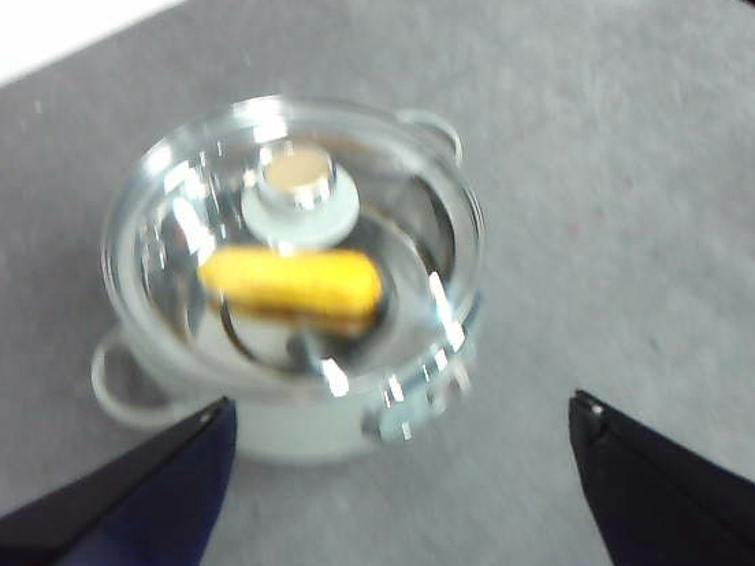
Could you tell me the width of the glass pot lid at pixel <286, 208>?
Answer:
Approximately 9.4 inches
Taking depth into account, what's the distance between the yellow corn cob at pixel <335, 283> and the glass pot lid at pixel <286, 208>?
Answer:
Approximately 4.1 inches
